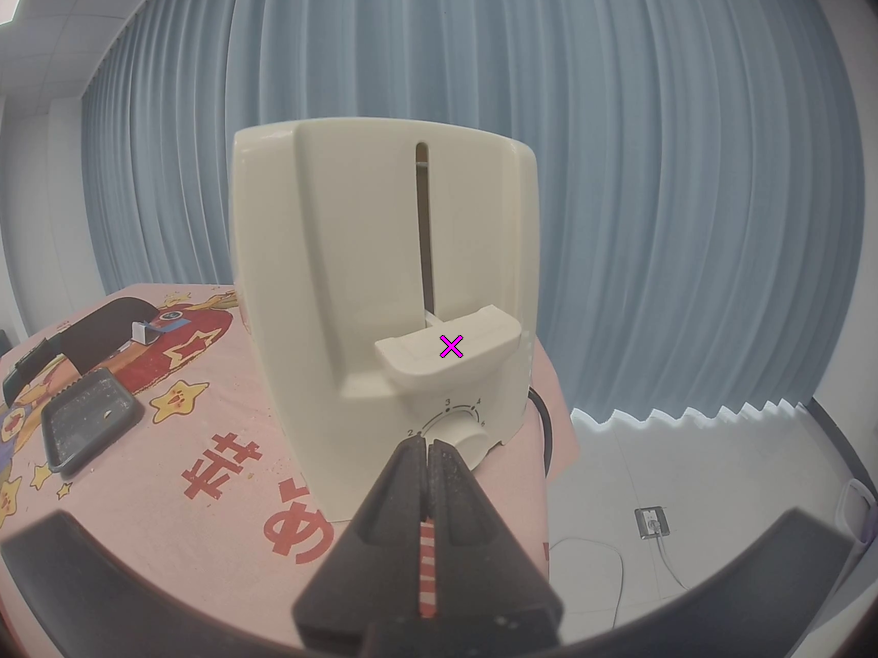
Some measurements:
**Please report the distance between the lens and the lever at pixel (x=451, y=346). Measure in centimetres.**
The camera is separated from the lever at pixel (x=451, y=346) by 9 centimeters.

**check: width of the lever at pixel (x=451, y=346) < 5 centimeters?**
Yep

